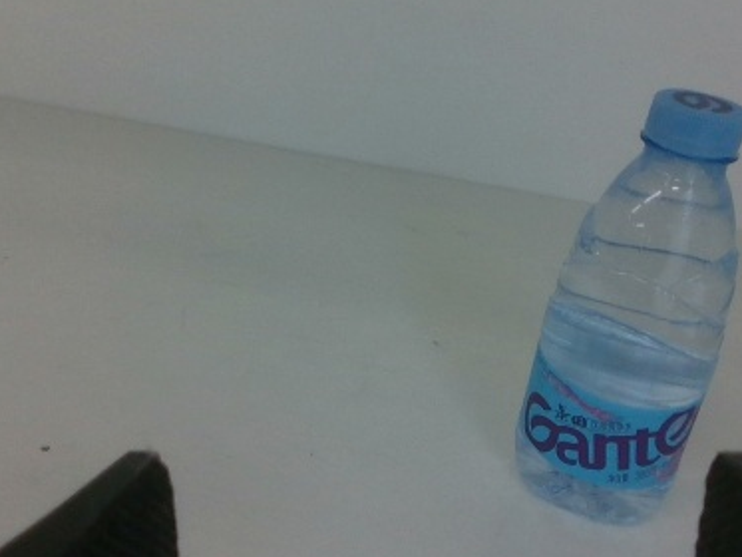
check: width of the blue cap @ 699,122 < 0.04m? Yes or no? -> Yes
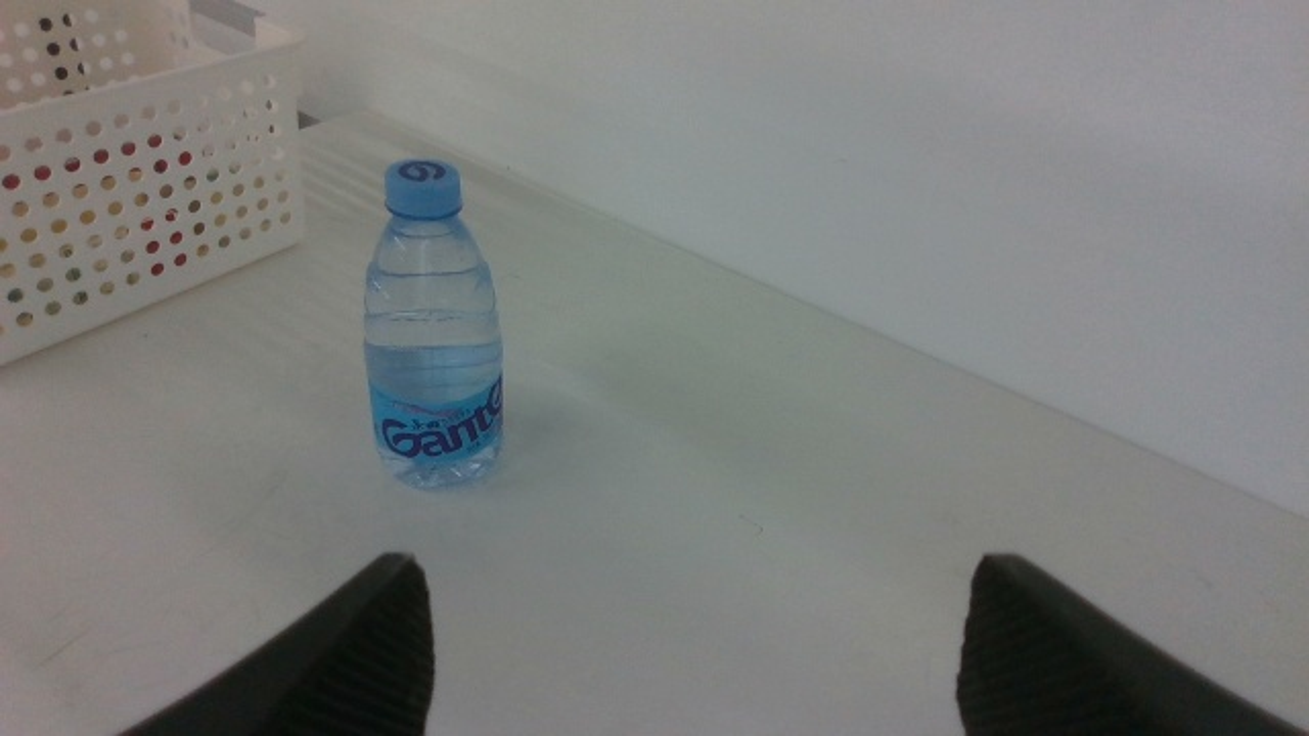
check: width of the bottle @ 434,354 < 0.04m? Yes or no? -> No
